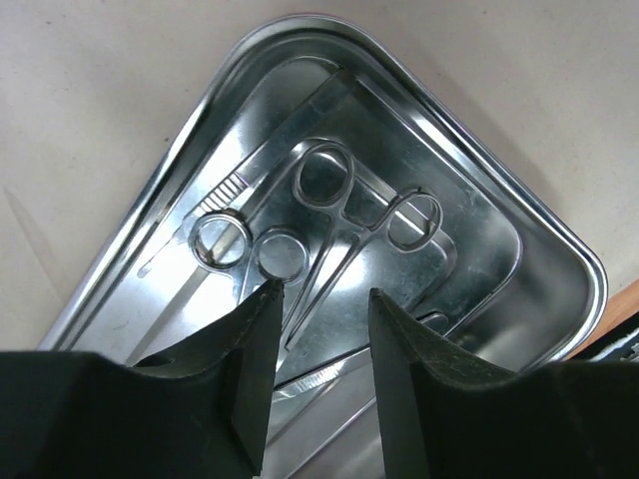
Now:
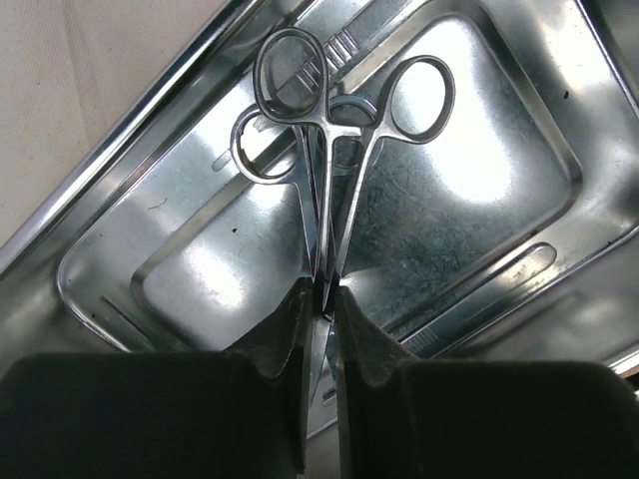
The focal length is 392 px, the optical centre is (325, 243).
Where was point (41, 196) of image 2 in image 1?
[31, 334]
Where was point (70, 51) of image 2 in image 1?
[29, 232]
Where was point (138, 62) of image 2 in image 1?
[81, 230]
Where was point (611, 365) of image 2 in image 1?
hidden
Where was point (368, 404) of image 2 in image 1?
on the gripper
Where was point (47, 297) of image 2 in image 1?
hidden
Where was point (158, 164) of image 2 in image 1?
[114, 297]
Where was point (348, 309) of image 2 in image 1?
on the gripper
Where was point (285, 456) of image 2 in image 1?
on the gripper
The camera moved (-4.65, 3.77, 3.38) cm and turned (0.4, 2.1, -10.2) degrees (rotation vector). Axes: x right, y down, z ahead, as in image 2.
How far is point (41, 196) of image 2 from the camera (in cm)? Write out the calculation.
Match in image 1: (31, 334)
Lens distortion: small
Corrected for the turn = (31, 334) rotated by (-0.4, -2.1, 10.2) degrees = (-5, 283)
Parallax in y = 283 - 196 = 87 px
Pixels from centre = 283 - 243 = 40 px
Depth = (focal length × move down - pixels from centre × move ahead) / parallax = (392 × 3.77 - 40 × 3.38) / 87 = (1477.84 - 135.2) / 87 = 1342.64 / 87 = 15.4 cm
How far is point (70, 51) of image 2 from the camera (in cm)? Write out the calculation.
Match in image 1: (29, 232)
Lens distortion: small
Corrected for the turn = (29, 232) rotated by (-0.4, -2.1, 10.2) degrees = (13, 179)
Parallax in y = 179 - 51 = 128 px
Pixels from centre = 179 - 243 = -64 px
Depth = (focal length × move down - pixels from centre × move ahead) / parallax = (392 × 3.77 - (-64) × 3.38) / 128 = (1477.84 - (-216.32)) / 128 = 1694.16 / 128 = 13.2 cm
